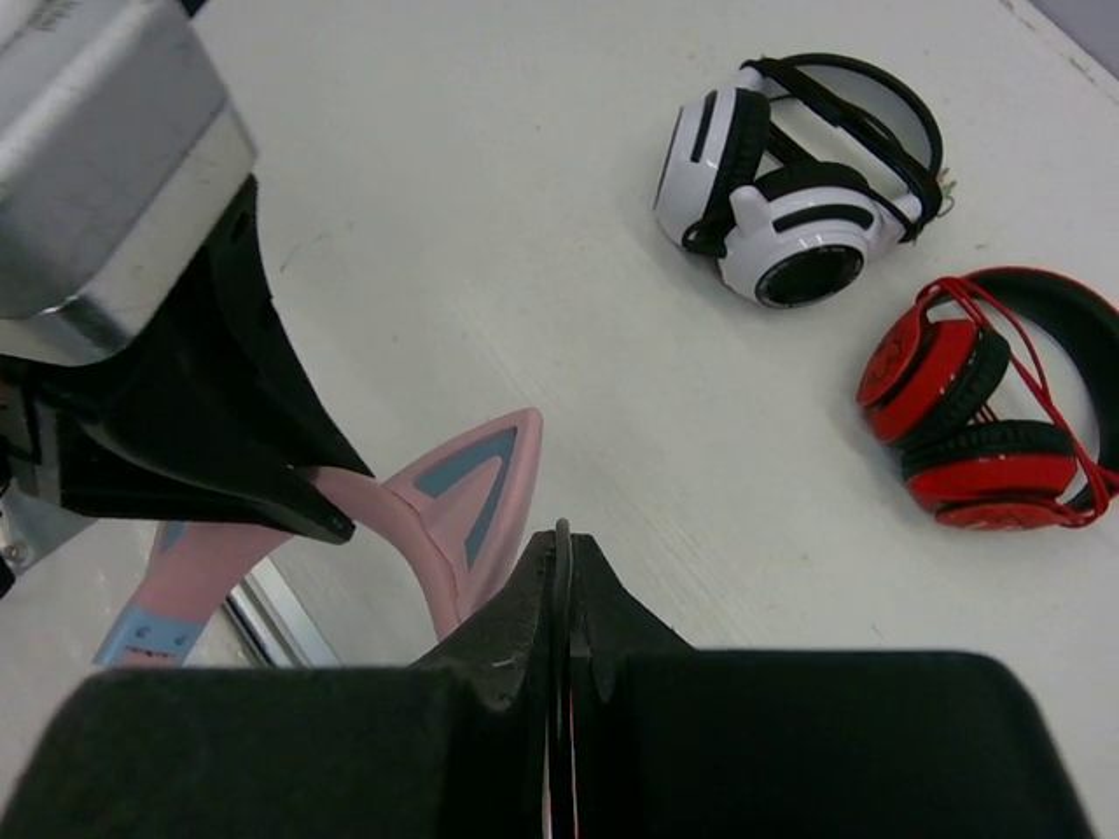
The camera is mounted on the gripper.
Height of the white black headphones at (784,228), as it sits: 98 mm
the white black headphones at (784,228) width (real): 130 mm
